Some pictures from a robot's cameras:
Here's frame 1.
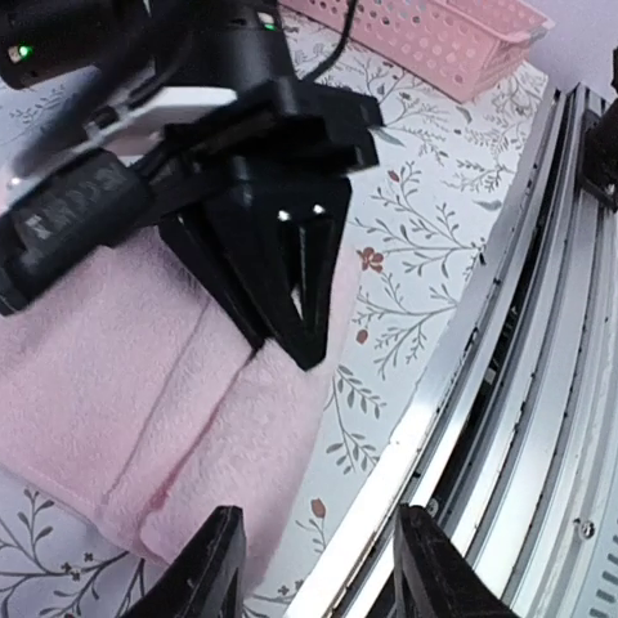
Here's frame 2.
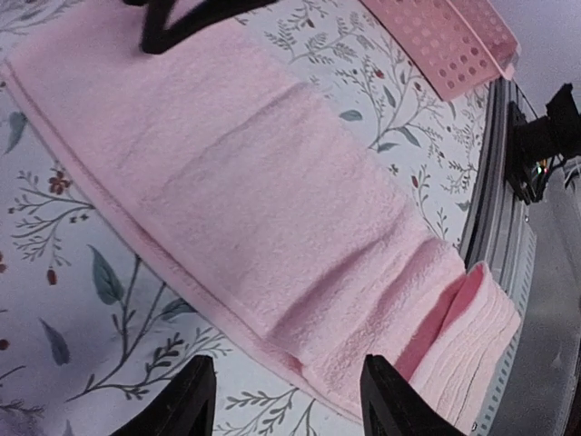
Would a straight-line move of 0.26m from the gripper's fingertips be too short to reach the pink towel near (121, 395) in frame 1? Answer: no
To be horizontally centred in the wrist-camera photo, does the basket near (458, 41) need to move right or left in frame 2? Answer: left
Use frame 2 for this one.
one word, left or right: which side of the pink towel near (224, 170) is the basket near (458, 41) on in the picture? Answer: right
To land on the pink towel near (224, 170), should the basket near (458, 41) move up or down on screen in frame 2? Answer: down
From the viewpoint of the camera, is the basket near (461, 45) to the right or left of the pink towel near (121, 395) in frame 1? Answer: right
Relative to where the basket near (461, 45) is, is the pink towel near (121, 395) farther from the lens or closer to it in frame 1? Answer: closer
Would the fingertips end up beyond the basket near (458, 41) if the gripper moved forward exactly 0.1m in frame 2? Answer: no
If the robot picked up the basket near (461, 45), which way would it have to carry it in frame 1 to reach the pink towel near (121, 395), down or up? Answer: down
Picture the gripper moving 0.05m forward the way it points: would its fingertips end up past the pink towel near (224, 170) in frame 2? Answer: no
